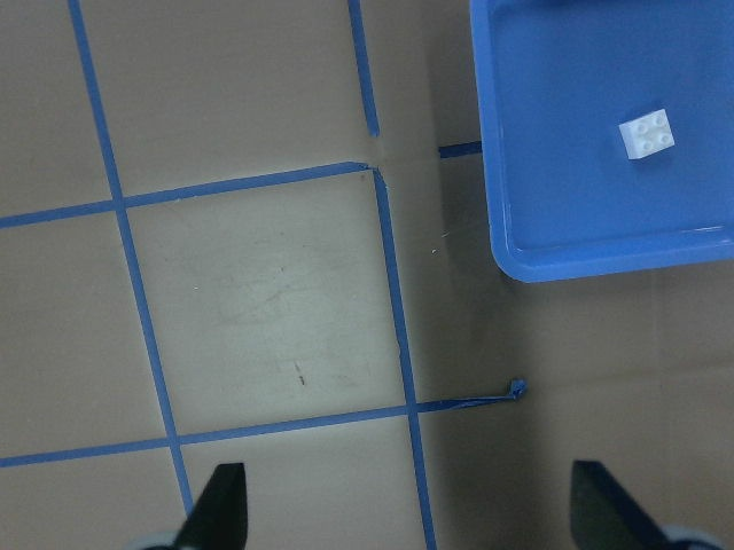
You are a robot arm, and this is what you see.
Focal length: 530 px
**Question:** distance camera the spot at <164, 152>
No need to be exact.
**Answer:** 19 inches.

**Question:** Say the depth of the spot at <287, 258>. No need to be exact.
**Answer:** 20 inches.

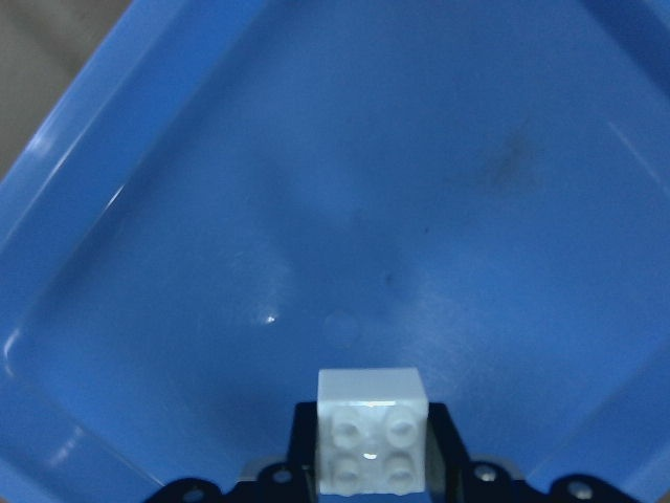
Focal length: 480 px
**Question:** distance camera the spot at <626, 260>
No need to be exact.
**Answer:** 8 inches.

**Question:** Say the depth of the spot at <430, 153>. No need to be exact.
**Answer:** 8 inches.

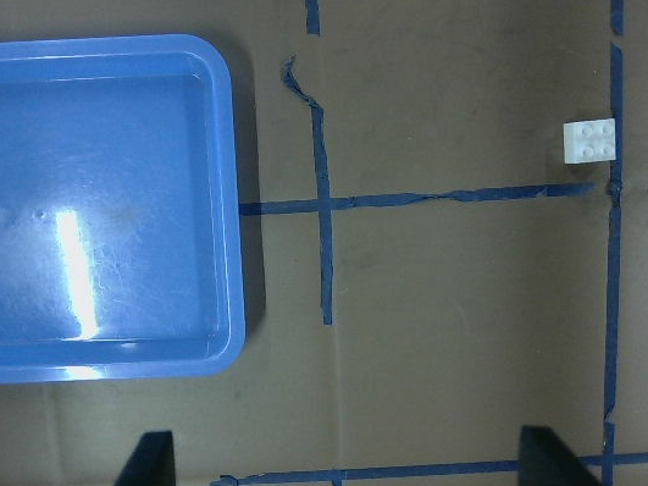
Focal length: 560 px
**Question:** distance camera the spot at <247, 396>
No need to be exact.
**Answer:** 19 inches.

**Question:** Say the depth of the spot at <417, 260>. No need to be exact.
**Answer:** 19 inches.

